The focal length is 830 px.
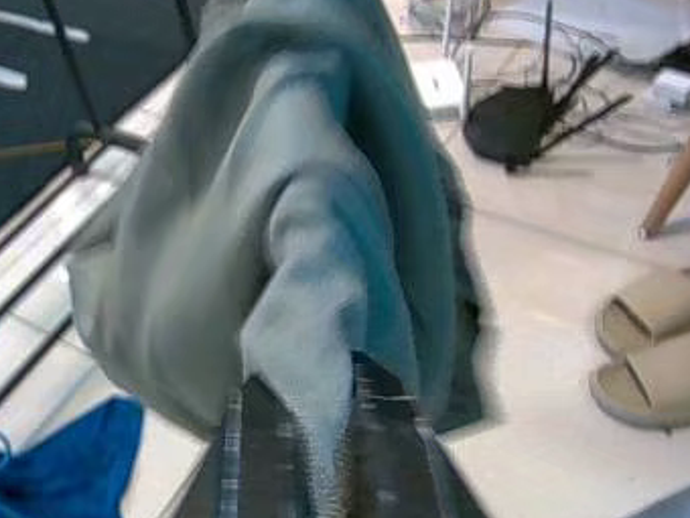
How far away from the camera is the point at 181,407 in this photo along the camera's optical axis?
0.559 feet

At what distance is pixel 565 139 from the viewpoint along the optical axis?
152.0 centimetres

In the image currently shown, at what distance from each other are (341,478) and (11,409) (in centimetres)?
118.9

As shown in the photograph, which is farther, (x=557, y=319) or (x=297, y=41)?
(x=557, y=319)

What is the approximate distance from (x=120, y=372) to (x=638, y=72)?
1.59 meters

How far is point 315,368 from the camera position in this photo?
0.295 ft

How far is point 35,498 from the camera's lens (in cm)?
101.5

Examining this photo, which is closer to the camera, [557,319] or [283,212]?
[283,212]

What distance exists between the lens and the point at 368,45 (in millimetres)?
144

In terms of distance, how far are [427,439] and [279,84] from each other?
73 millimetres

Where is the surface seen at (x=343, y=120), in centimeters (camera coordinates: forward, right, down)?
(14.8, 0.0, -2.5)

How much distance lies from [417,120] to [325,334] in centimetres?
7.4

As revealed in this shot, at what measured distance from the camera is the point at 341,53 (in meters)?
0.14

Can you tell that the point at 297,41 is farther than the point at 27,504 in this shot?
No

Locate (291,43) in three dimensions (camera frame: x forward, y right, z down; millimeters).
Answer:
(142, -9, -37)

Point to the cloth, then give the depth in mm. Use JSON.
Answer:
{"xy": [289, 200], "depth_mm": 114}

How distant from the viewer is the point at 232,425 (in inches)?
3.14

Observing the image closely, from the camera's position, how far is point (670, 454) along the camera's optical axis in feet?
3.56
